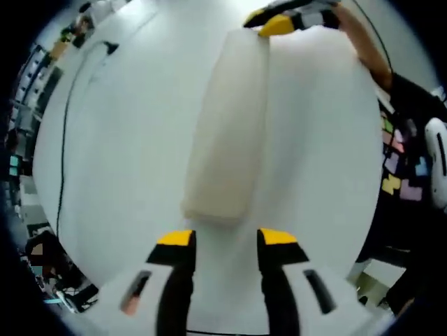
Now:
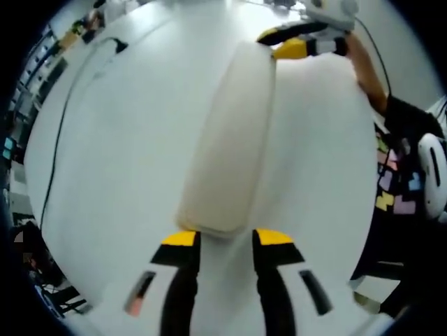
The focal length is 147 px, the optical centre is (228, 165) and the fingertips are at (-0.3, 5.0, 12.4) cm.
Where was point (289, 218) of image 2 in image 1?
[291, 206]
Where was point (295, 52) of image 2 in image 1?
[281, 28]
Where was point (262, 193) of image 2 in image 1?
[263, 181]
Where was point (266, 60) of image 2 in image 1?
[255, 43]
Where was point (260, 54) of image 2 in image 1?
[249, 38]
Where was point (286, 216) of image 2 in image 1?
[287, 204]
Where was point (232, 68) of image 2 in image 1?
[221, 56]
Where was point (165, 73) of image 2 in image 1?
[158, 69]
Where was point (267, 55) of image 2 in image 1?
[255, 38]
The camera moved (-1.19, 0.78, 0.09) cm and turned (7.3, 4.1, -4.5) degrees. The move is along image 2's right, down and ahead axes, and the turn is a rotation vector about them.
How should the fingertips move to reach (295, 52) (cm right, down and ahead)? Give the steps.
In image 1: (281, 28)
Lens distortion: too large to triangulate
Depth by eye: about 13.0 cm
Right of the camera: about 8.5 cm
Down from the camera: about -14.3 cm
From the fingertips = (right, down, depth) - fingertips = (8.5, -14.3, 13.0) - (-0.3, 5.0, 12.4) = (8.8, -19.3, 0.6) cm
Between the fingers? no
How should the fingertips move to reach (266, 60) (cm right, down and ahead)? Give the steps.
In image 1: (255, 43)
Lens distortion: too large to triangulate
Depth by eye: about 14.2 cm
Right of the camera: about 4.7 cm
Down from the camera: about -12.9 cm
From the fingertips = (right, down, depth) - fingertips = (4.7, -12.9, 14.2) - (-0.3, 5.0, 12.4) = (5.0, -17.9, 1.8) cm
Between the fingers? no
